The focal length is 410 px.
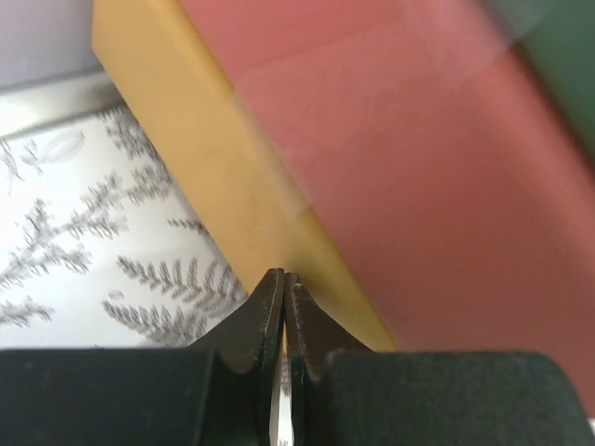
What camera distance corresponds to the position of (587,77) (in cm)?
7.3

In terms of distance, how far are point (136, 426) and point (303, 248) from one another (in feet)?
0.350

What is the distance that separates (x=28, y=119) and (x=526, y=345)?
0.679 feet

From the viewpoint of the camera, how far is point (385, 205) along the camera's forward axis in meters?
0.109

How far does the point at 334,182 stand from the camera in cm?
11.7

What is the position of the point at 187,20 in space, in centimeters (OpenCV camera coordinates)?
(-3.6, -6.6, 13.1)

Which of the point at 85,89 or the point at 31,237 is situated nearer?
the point at 31,237

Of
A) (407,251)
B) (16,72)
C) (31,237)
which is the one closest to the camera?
(407,251)

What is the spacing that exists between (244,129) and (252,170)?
0.56 inches

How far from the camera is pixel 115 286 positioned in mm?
167

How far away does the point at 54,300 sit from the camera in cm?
15.5

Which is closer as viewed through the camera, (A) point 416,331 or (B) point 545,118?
(B) point 545,118

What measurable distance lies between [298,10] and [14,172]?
0.447 ft

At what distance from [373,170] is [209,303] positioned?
4.38 inches

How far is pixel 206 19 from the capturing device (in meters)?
0.122

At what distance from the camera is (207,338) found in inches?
3.33

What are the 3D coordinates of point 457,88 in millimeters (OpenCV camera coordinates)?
(32, -27, 83)

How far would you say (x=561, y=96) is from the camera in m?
0.078

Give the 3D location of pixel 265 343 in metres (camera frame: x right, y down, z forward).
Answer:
(-0.007, 0.025, 0.083)

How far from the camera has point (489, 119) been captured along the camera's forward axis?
8.1cm

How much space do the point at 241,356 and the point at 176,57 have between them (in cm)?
10.9

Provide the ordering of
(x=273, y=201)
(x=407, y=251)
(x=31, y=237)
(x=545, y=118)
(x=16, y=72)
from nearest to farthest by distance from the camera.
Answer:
1. (x=545, y=118)
2. (x=407, y=251)
3. (x=273, y=201)
4. (x=31, y=237)
5. (x=16, y=72)

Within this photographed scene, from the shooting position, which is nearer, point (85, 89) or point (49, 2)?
point (49, 2)
